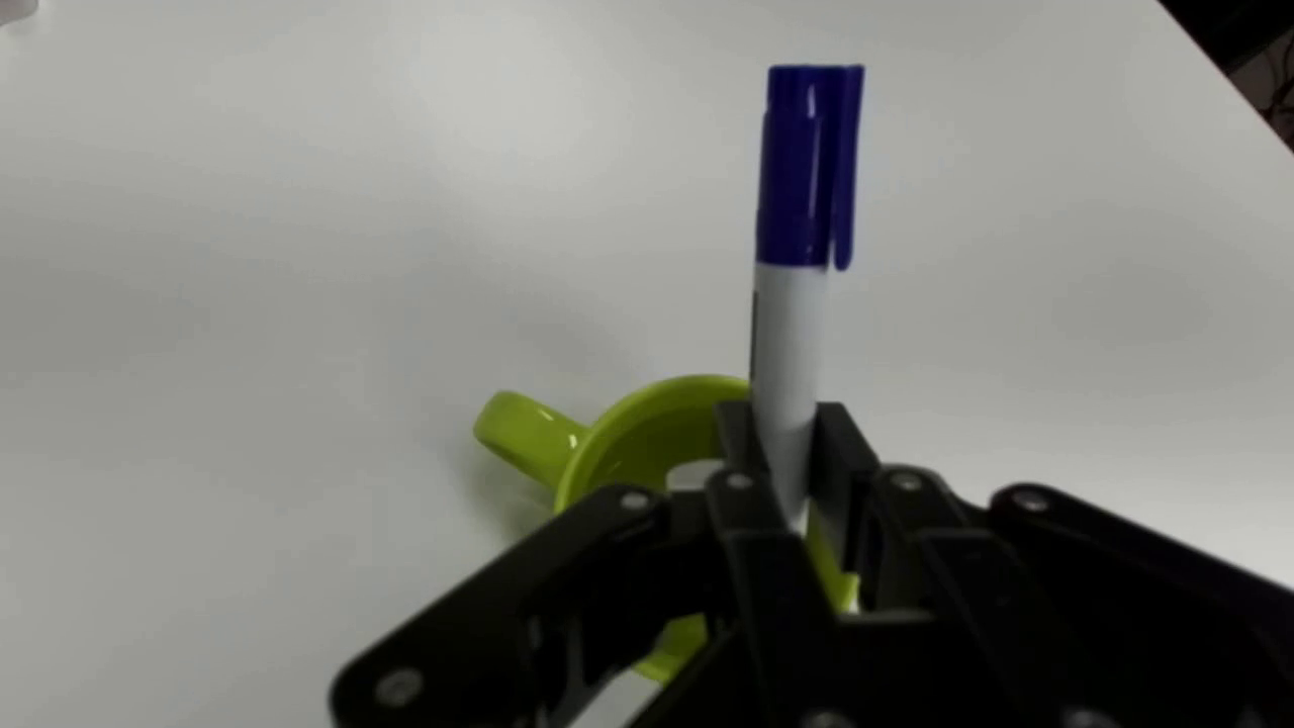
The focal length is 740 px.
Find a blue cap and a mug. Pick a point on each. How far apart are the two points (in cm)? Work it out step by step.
Blue cap: at (815, 92), depth: about 13.6 cm
Mug: at (653, 433), depth: about 22.5 cm
Offset across the image: about 7.6 cm
Depth offset = 22.5 - 13.6 = 8.9 cm
Distance = sqrt(offset across the image^2 + depth offset^2) = sqrt(7.6^2 + 8.9^2) = 11.7 cm
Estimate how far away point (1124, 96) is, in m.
0.36
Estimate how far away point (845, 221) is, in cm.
14.5
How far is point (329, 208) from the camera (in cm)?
31.9
